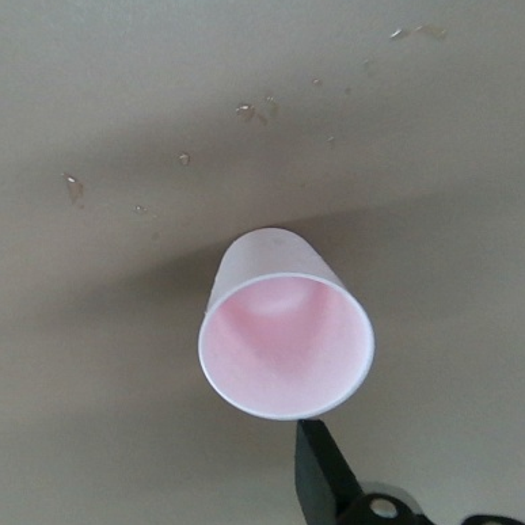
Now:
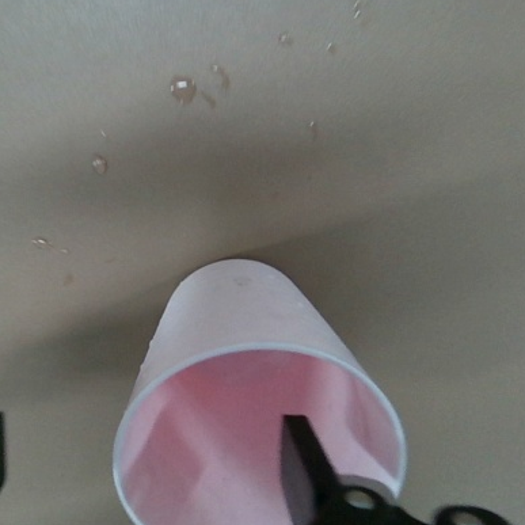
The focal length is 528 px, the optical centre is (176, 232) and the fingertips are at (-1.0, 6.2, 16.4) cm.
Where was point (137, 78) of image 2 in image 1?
[212, 101]
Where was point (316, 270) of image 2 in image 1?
[330, 239]
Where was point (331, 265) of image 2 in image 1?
[341, 236]
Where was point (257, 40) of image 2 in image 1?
[297, 81]
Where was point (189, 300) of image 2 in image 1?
[240, 251]
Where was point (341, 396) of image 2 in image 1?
[334, 310]
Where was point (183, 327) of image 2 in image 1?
[238, 266]
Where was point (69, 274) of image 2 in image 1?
[156, 232]
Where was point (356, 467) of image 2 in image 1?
[337, 355]
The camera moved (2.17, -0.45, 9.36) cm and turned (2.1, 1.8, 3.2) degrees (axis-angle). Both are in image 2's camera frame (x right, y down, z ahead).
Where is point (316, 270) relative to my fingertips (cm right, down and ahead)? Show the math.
Same point in image 1: (330, 239)
Lens distortion: small
Without the rotation = (330, 239) rotated by (-2.1, -1.8, -3.2) degrees = (313, 250)
Disparity in y = 250 − 270 = -20 px
Pixels from centre = 250 − 232 = 18 px
Depth = (focal length × move down − pixels from centre × move ahead) ÷ disparity = (528 × (-0.45) − 18 × 9.36) ÷ (-20) = (-237.6 − 168.48) ÷ (-20) = -406.08 ÷ (-20) = 20.3 cm
Right of the camera = (x − centre x) × depth ÷ focal length = (316 − 176) × 20.3 ÷ 528 = 5.4 cm
Down from the camera = (y − centre y) × depth ÷ focal length = (270 − 232) × 20.3 ÷ 528 = 1.5 cm
Offset = (right, down, depth) − fingertips = (5.4, 1.5, 20.3) − (-1.0, 6.2, 16.4) = (6.4, -4.7, 3.9) cm
Between the fingers? no
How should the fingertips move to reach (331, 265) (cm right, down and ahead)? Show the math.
Same point in image 1: (341, 236)
Lens distortion: small
Without the rotation = (341, 236) rotated by (-2.1, -1.8, -3.2) degrees = (324, 247)
Disparity in y = 247 − 265 = -18 px
Pixels from centre = 247 − 232 = 15 px
Depth = (focal length × move down − pixels from centre × move ahead) ÷ disparity = (528 × (-0.45) − 15 × 9.36) ÷ (-18) = (-237.6 − 140.4) ÷ (-18) = -378 ÷ (-18) = 21.0 cm
Right of the camera = (x − centre x) × depth ÷ focal length = (331 − 176) × 21.0 ÷ 528 = 6.2 cm
Down from the camera = (y − centre y) × depth ÷ focal length = (265 − 232) × 21.0 ÷ 528 = 1.3 cm
Offset = (right, down, depth) − fingertips = (6.2, 1.3, 21.0) − (-1.0, 6.2, 16.4) = (7.2, -4.9, 4.6) cm
Between the fingers? no
